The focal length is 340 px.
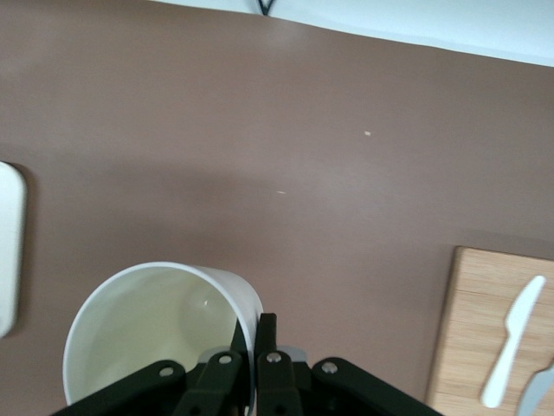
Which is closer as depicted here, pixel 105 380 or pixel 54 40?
pixel 105 380

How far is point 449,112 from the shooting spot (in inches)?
16.00

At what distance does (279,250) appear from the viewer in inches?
16.37

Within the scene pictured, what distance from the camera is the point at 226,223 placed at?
0.412m

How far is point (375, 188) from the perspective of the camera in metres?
0.412

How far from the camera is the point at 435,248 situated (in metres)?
0.419

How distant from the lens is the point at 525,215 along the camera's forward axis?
41.8 cm

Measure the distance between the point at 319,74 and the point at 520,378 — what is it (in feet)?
1.498

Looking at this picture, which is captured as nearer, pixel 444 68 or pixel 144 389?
pixel 144 389

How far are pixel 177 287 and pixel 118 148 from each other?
273mm

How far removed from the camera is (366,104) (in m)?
0.404

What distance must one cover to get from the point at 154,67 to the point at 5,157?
211 millimetres

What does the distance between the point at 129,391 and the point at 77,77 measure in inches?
16.31

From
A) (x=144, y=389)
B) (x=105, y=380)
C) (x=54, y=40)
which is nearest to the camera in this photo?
(x=144, y=389)

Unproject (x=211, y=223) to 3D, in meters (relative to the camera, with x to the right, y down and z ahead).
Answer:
(-0.083, 0.017, 0.412)

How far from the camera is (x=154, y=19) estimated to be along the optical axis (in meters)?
0.393

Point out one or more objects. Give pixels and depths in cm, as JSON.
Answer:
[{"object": "white knife", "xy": [511, 341], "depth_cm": 41.7}]

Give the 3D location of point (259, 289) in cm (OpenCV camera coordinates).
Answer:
(-2.5, 10.1, 41.9)
